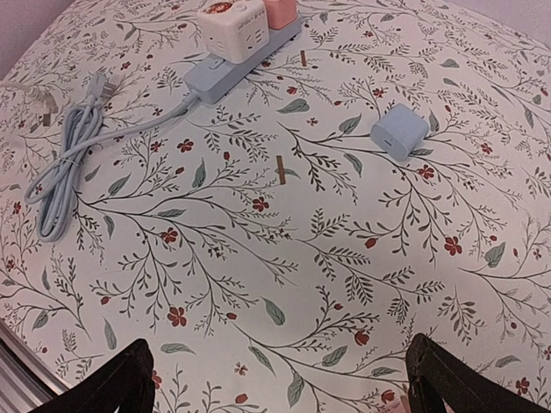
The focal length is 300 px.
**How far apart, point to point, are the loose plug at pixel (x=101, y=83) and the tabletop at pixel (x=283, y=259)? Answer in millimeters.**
Approx. 315 mm.

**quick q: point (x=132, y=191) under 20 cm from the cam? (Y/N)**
N.

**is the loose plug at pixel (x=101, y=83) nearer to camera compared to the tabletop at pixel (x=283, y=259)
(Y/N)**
N.

